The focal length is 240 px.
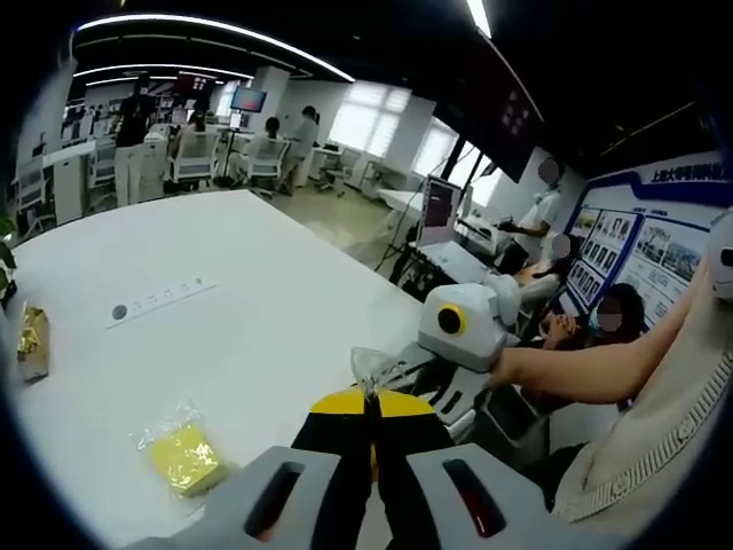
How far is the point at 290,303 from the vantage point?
1.752 feet

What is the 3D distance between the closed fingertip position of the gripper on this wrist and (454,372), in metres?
0.113

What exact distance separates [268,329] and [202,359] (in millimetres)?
153

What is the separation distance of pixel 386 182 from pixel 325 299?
455.6 centimetres

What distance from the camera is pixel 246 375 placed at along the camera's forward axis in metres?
0.343

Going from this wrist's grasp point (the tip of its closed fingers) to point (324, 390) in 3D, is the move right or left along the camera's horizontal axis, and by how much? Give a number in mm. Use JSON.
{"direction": "left", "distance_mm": 79}

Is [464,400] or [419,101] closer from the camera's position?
[464,400]

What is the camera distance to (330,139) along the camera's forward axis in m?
5.005

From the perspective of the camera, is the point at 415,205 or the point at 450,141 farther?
the point at 450,141

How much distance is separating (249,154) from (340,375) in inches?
120.40

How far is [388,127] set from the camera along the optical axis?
4.429m

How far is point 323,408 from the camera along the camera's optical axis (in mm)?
84

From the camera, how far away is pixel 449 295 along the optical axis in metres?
0.198

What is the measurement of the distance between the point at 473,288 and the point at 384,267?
2487 mm

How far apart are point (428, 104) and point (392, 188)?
201.1cm

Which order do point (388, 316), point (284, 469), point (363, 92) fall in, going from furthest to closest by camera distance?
point (363, 92)
point (388, 316)
point (284, 469)

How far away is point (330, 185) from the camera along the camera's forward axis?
174.76 inches

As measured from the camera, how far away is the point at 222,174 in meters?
3.076

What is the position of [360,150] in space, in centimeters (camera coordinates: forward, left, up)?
(473.9, 24.4, 268.2)

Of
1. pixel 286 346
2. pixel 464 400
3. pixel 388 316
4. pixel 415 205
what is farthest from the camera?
pixel 415 205

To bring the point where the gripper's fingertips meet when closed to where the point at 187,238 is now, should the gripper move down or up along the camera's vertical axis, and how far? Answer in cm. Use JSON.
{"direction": "up", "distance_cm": 15.9}

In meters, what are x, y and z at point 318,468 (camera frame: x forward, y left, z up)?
(0.047, 0.014, -0.049)

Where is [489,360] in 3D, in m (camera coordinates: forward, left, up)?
(0.180, -0.100, -0.072)

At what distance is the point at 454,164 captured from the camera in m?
0.822

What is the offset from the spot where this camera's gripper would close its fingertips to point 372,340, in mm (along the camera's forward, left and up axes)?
(407, -5, -96)

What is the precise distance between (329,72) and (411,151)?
10.053 feet
